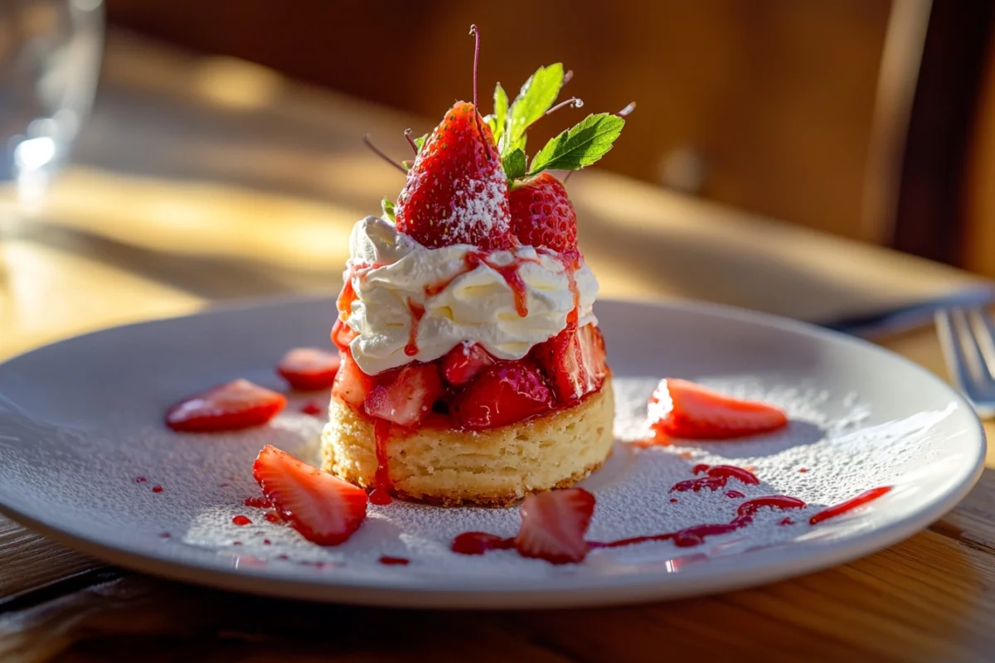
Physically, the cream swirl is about 0.058 metres in length.
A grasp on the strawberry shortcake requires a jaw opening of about 0.065 metres.
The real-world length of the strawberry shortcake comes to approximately 0.111 metres.
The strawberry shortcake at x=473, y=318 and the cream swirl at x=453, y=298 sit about 0.007 metres from each other.
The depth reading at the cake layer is 0.423 metres.
